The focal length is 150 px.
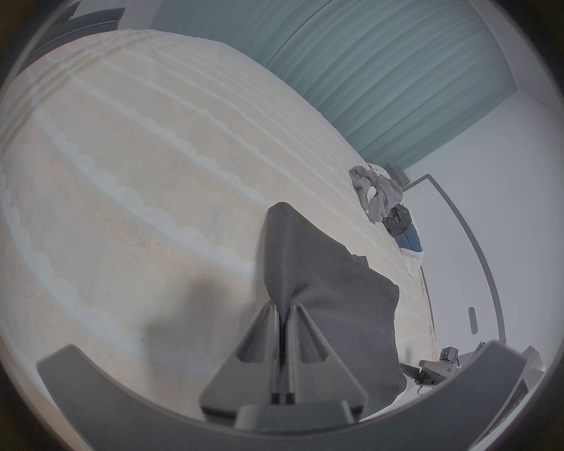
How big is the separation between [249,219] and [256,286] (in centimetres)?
6.2

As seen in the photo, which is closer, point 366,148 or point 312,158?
point 312,158

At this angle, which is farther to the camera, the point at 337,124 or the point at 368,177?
the point at 337,124

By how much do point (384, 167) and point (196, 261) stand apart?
76.79 inches

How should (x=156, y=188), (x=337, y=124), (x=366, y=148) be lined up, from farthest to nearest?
(x=366, y=148), (x=337, y=124), (x=156, y=188)

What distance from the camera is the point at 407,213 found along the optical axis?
51.4 centimetres

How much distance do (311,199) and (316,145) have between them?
25.1cm

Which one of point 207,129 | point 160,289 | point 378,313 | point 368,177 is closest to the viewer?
point 160,289

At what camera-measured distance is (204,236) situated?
10.9 centimetres

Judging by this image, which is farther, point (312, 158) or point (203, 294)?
point (312, 158)

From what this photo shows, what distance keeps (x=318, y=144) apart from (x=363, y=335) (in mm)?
461

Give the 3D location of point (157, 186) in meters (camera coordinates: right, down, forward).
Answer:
(-0.098, -0.031, 0.098)

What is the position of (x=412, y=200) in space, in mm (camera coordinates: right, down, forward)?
(1159, -227, 1075)

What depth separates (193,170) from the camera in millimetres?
125

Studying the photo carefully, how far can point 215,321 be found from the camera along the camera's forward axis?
87mm

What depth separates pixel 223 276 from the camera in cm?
10.5

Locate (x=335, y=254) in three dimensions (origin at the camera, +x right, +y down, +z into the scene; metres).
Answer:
(0.062, 0.033, 0.171)

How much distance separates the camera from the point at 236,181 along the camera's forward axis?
0.153 metres

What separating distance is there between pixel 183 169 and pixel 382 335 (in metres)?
0.339

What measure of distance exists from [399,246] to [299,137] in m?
0.605

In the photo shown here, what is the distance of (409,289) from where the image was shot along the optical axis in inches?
17.45

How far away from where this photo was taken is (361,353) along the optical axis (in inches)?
5.35

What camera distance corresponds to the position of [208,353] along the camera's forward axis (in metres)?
0.073
